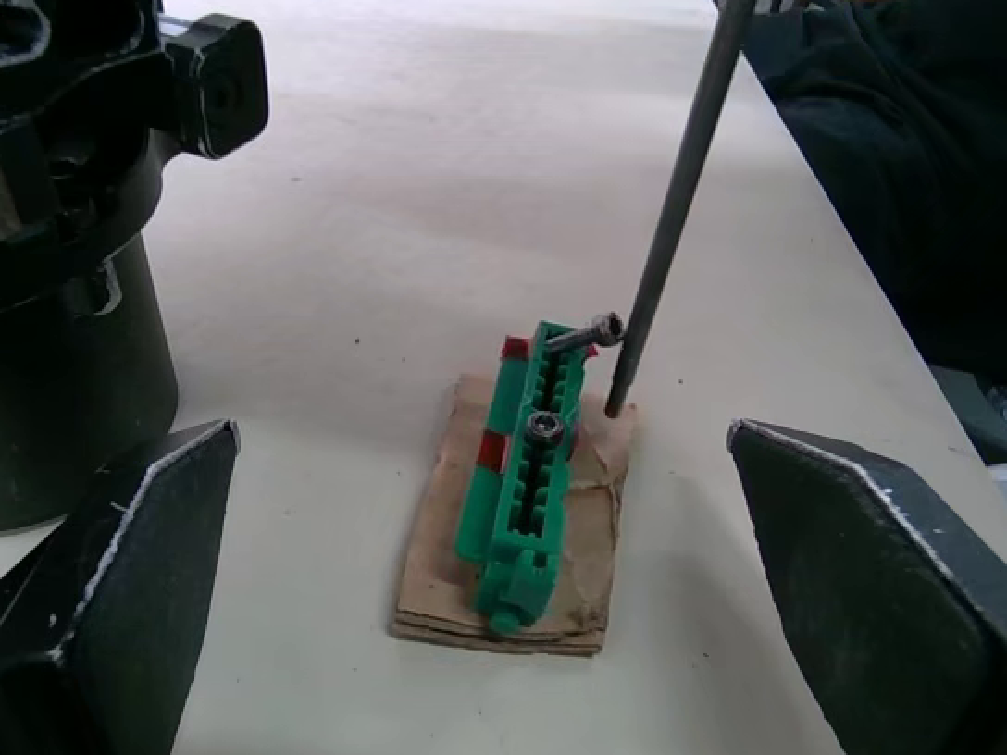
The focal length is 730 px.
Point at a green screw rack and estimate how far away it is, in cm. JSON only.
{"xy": [513, 511], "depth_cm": 9.4}
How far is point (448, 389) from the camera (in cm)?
12.7
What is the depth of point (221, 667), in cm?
8.7
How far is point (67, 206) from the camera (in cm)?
7.7
